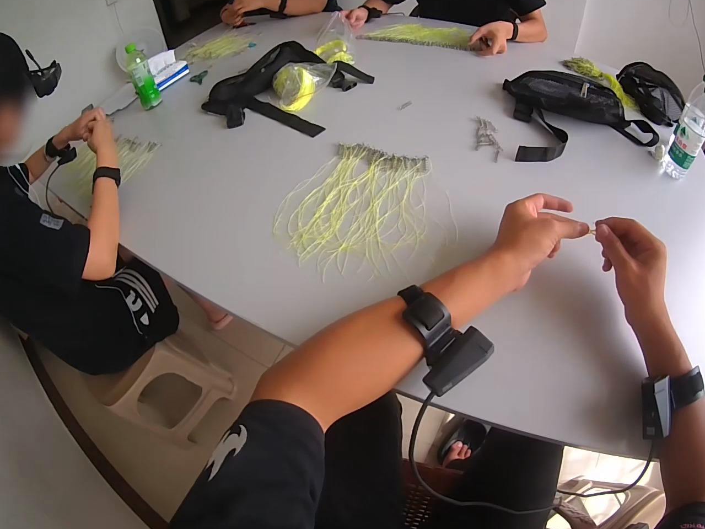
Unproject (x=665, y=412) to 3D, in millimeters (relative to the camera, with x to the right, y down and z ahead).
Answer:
(310, 155, 205)

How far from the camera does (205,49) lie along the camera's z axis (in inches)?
39.84

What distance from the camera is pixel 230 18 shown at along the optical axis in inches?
43.03

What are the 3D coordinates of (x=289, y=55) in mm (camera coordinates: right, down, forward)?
(-160, -497, 689)

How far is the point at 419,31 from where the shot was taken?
0.845 metres

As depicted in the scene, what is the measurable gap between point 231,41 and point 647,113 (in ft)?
4.457

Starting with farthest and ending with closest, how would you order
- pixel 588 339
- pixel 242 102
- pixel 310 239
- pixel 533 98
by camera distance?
1. pixel 242 102
2. pixel 533 98
3. pixel 310 239
4. pixel 588 339

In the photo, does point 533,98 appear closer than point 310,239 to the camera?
No

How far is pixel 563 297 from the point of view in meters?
0.347

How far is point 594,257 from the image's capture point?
1.206 feet

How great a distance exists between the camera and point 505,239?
0.334 meters

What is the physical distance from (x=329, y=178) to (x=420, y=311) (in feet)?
0.934

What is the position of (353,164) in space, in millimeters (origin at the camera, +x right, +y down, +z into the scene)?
(1, -155, 512)

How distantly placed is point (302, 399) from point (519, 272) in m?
0.246

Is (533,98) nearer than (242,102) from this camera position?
Yes

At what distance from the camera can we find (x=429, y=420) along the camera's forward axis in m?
0.928

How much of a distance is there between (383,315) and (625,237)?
0.985 ft

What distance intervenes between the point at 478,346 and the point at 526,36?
964 millimetres

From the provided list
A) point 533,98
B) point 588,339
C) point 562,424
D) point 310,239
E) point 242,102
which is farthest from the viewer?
point 242,102

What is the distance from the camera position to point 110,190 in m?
0.478

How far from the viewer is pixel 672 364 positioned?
0.228 metres

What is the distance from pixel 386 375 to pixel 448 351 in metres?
0.060

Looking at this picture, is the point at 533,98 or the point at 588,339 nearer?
the point at 588,339
